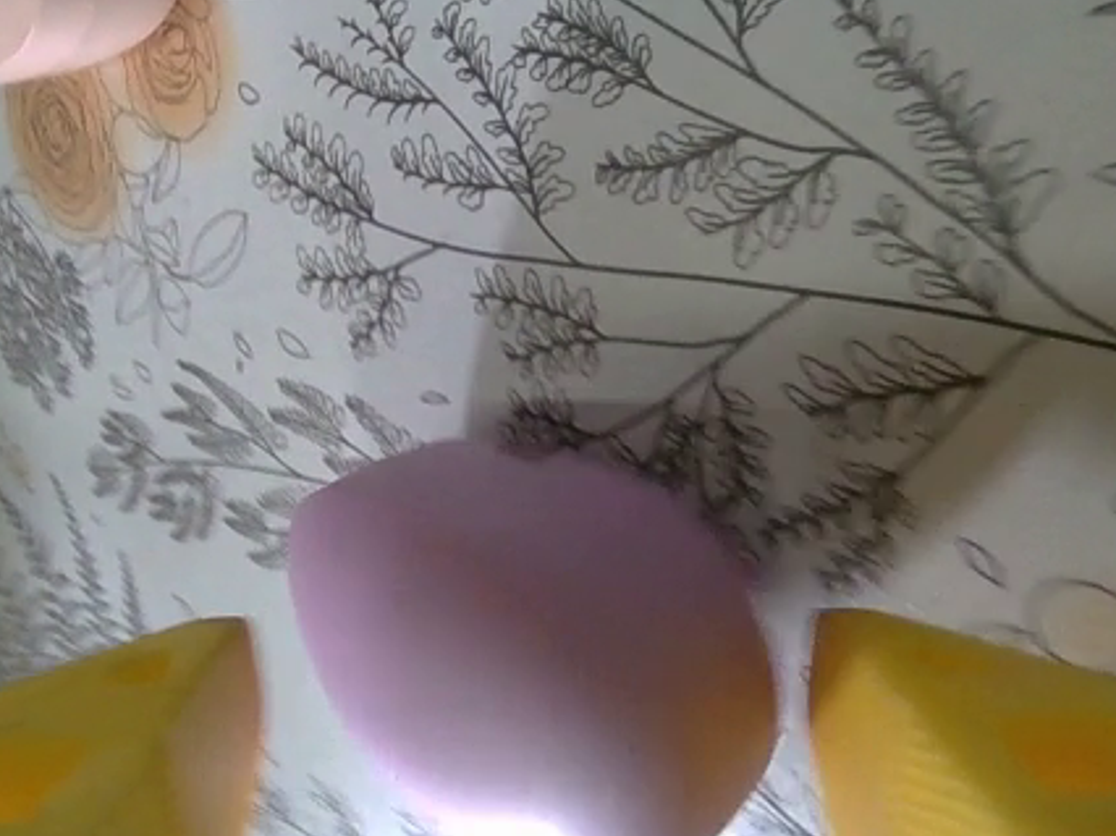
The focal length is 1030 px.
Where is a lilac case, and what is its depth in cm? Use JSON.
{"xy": [530, 659], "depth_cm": 8.8}
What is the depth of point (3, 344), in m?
0.22
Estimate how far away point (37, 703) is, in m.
0.07
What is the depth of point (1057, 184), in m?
0.08
